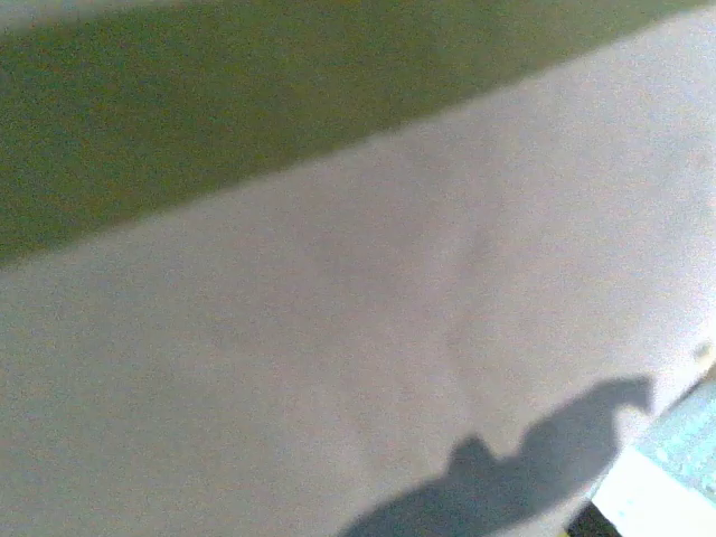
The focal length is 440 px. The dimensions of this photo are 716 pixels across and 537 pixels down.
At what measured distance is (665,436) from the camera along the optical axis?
34.7cm

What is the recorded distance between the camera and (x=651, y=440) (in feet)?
1.134

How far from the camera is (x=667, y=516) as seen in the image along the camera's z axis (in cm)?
32.6

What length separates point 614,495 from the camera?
358mm
